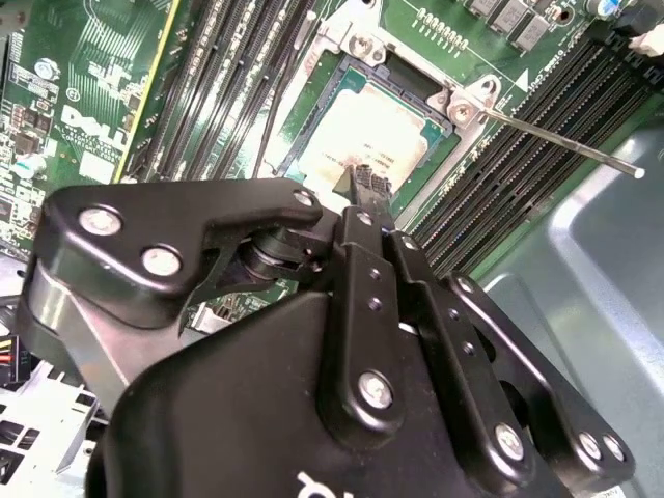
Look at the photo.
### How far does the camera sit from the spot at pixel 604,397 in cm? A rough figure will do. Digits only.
13

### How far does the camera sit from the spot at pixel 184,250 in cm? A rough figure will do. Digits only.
8

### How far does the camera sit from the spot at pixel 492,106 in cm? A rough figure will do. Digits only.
16

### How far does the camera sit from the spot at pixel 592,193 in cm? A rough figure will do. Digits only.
18

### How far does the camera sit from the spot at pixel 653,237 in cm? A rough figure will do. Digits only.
15

